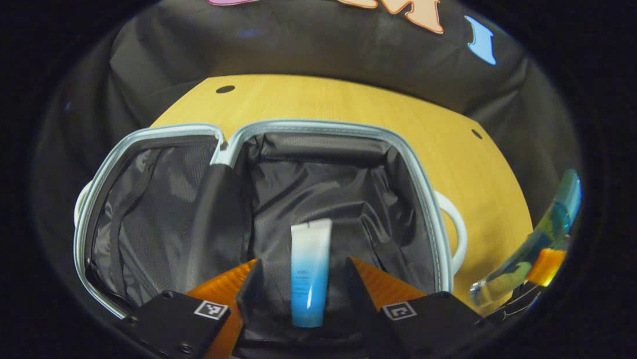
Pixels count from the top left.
Verify: the point at (259, 278) has smaller depth from the camera than the point at (230, 68).
yes
Locate the pale-blue-rimmed suitcase with one point. Don't guess: give 'null' if it isn't shown.
(260, 207)
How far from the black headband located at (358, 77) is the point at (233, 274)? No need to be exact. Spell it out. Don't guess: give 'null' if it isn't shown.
null
Can the camera see the yellow wooden table right now?
yes
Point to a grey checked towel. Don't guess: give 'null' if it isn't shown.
null
